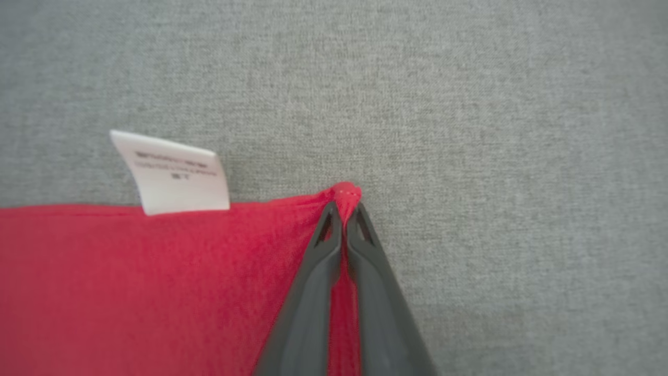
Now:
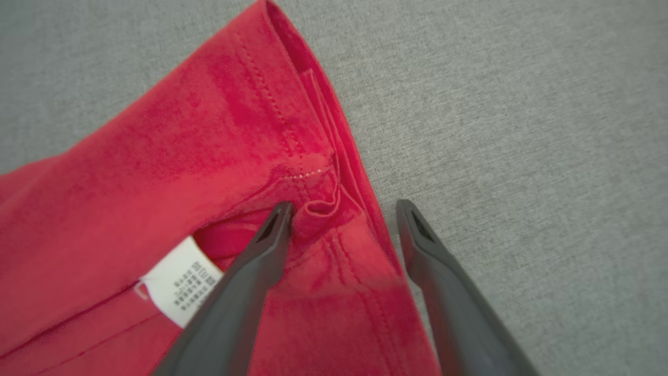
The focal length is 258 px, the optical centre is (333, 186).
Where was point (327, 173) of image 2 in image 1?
moved
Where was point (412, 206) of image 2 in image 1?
moved
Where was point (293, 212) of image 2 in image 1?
moved
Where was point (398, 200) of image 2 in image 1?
moved
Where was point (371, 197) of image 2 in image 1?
moved
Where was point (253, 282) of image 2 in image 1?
on the gripper
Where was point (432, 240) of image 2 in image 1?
on the gripper
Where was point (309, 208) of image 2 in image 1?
moved
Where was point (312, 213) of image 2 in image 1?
moved
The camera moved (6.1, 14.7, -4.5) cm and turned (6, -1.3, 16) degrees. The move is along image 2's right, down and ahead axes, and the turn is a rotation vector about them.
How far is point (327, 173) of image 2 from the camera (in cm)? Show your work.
Match in image 1: it moved, so can't triangulate
Depth ≈ 9.8 cm
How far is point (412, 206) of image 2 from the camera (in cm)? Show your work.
Match in image 1: it moved, so can't triangulate
Depth ≈ 9.8 cm
